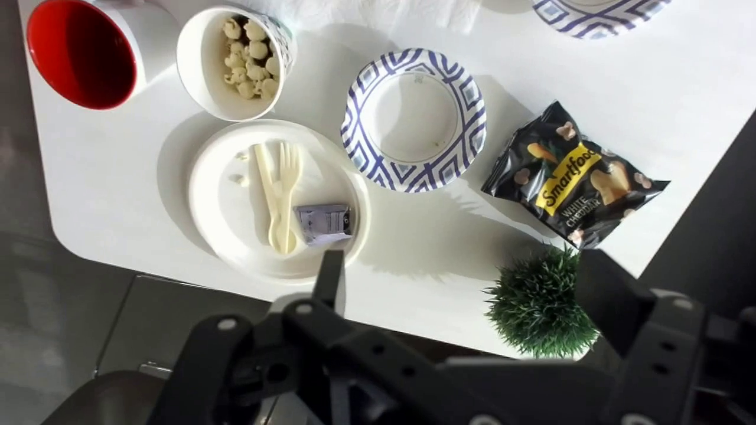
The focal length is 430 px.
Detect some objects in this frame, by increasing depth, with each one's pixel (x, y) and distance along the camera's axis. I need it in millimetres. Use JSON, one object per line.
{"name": "paper cup", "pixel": [202, 49], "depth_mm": 369}
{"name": "red and white mug", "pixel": [97, 55], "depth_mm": 416}
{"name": "green artificial plant", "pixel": [534, 309], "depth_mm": 450}
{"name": "black popcorn bag", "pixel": [582, 190], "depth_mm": 469}
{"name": "blue patterned paper bowl", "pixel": [414, 121], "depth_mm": 479}
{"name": "cream plastic fork", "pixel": [260, 150], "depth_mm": 500}
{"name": "cream plastic fork", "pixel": [290, 168], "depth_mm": 507}
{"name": "small silver packet", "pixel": [320, 225], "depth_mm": 526}
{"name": "white plate", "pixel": [227, 205], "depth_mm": 545}

